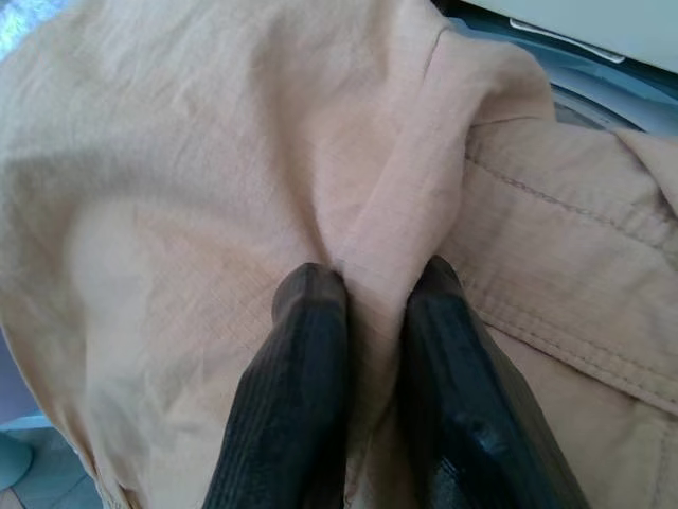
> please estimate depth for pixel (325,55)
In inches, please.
Roughly 4.4 inches.
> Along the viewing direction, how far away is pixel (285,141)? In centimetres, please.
Approximately 10.7 centimetres.
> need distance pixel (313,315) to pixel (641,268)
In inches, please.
approx 2.7 inches
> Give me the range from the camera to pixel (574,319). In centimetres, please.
Somewhere near 8.8 centimetres.
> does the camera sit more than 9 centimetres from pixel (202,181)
yes
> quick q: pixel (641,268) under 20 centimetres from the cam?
yes
